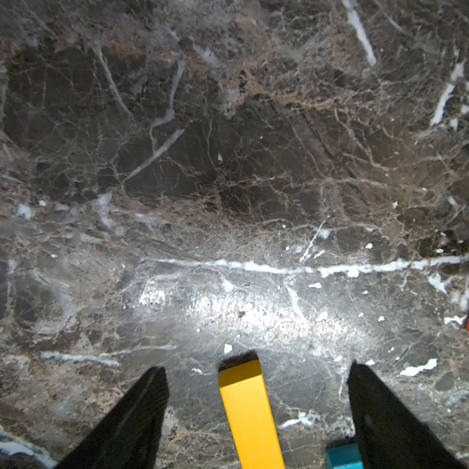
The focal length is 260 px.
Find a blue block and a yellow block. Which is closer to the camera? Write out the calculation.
Blue block: pixel (342, 453), depth ≈ 20.2 cm
Yellow block: pixel (240, 380), depth ≈ 17.0 cm
Depths: 17.0 < 20.2
Closer to the camera: yellow block
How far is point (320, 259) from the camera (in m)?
0.178
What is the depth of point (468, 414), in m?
0.218
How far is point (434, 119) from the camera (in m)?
0.171
